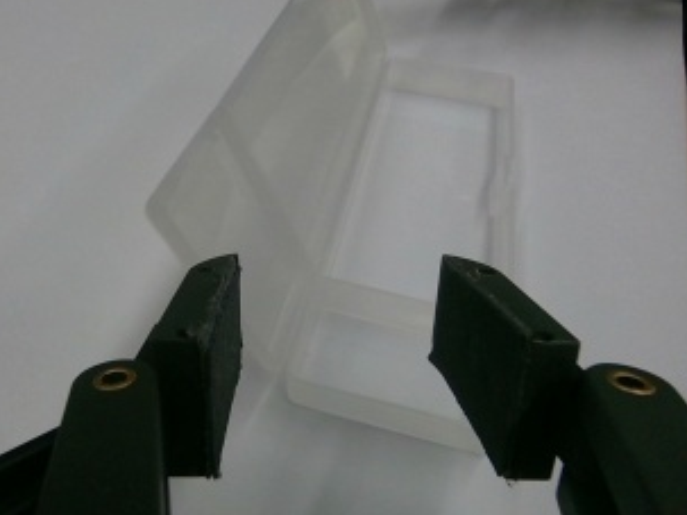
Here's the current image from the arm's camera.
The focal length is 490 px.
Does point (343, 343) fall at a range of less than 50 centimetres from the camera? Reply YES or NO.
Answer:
YES.
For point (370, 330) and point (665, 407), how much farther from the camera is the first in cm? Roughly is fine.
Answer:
13
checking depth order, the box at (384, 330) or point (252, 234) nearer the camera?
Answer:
point (252, 234)
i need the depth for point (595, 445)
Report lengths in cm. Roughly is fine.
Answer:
7
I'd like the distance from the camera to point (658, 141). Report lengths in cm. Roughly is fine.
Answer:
29
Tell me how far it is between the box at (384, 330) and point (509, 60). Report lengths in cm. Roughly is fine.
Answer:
24
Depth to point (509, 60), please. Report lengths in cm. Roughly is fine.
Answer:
34
